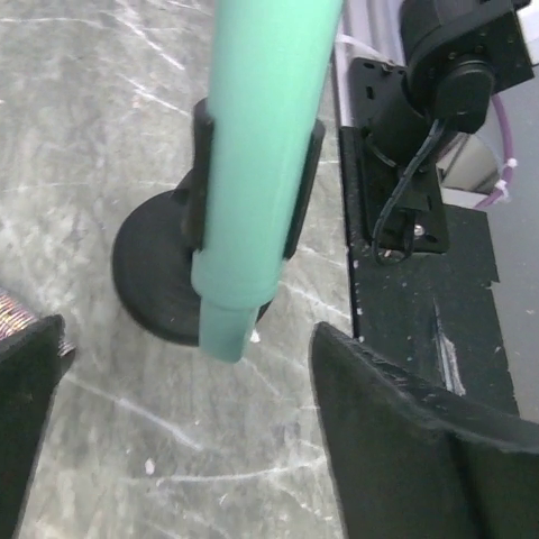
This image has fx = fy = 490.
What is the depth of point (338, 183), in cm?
39.8
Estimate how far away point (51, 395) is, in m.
0.143
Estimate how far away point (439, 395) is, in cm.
9.0
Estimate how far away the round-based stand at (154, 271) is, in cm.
33.8
